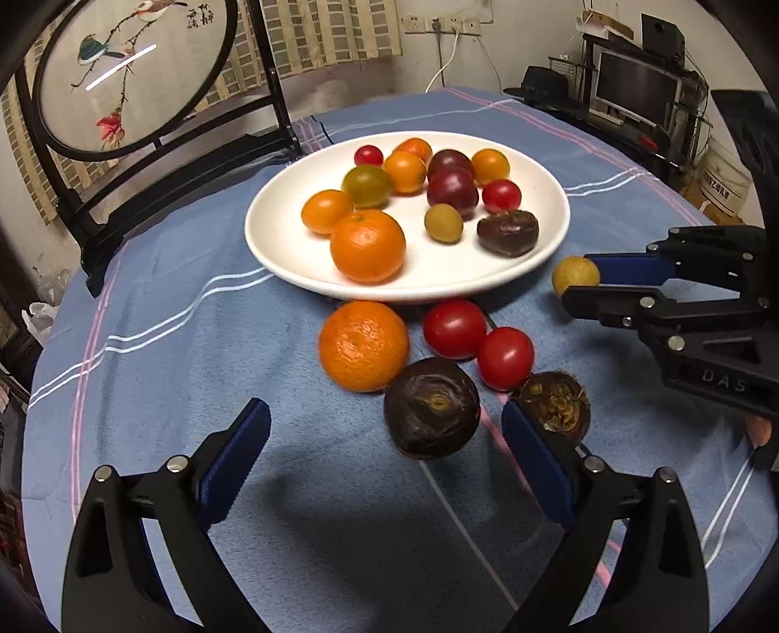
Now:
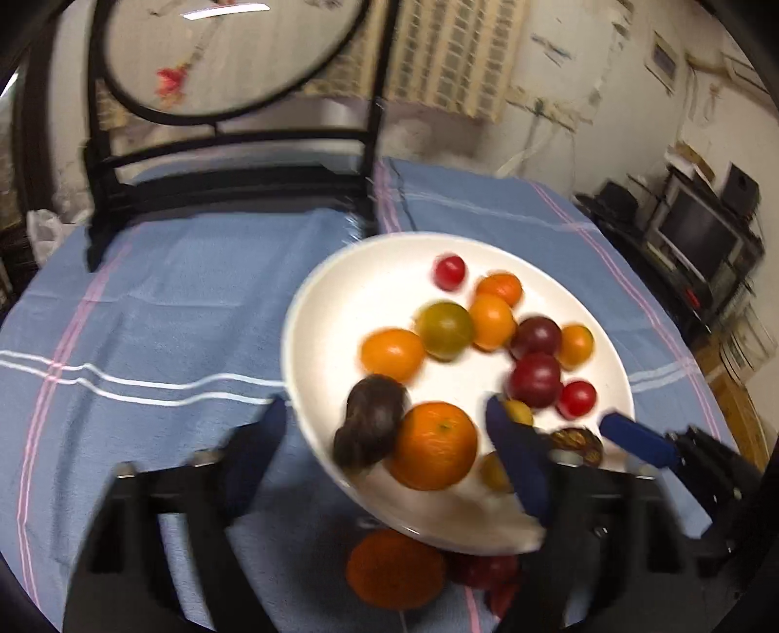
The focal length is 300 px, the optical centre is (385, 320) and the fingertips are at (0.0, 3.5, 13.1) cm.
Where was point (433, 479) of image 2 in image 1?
[368, 262]
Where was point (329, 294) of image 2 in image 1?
[275, 202]
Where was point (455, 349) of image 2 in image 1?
[378, 196]
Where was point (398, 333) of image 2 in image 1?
[323, 193]
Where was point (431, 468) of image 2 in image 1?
[361, 253]
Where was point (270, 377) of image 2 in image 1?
[250, 269]
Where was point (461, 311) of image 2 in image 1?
[374, 169]
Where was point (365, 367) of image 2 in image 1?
[312, 231]
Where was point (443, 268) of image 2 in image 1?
[359, 157]
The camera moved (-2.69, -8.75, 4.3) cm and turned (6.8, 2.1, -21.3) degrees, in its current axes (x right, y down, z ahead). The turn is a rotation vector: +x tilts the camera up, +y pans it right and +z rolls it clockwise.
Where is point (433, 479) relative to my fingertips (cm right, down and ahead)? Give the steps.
In image 1: (368, 262)
Lens distortion: too large to triangulate
Estimated depth ≈ 12.2 cm
Right of the camera ≈ 2.2 cm
Down from the camera ≈ 7.3 cm
Offset = (right, down, depth) − fingertips = (2.2, 7.3, 12.2) − (0.0, 3.5, 13.1) = (2.2, 3.8, -0.9) cm
Between the fingers? no
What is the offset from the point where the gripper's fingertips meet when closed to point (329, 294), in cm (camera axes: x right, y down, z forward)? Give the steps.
In image 1: (275, 202)
Lens distortion: too large to triangulate
Estimated depth ≈ 20.4 cm
Right of the camera = (x − centre x) × depth / focal length = (329 − 385) × 20.4 / 300 = -3.8 cm
Down from the camera = (y − centre y) × depth / focal length = (294 − 320) × 20.4 / 300 = -1.8 cm
Offset = (right, down, depth) − fingertips = (-3.8, -1.8, 20.4) − (0.0, 3.5, 13.1) = (-3.8, -5.3, 7.3) cm
Between the fingers? no
